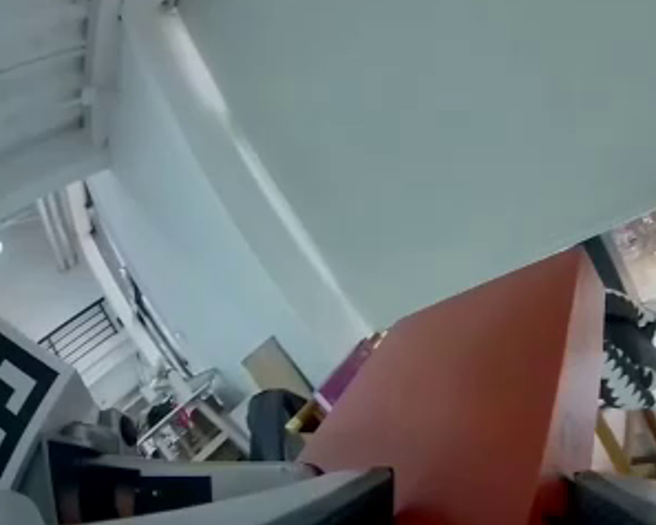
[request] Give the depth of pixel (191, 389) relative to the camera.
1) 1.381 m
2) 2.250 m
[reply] 2
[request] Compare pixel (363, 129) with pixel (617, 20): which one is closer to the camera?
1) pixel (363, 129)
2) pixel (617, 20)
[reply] 2
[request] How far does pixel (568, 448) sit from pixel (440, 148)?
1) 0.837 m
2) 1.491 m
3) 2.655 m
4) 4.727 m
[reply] 1
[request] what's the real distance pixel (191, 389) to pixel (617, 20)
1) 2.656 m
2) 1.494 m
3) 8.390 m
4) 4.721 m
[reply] 1
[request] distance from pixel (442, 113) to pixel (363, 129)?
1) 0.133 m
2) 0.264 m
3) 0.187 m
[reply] 2
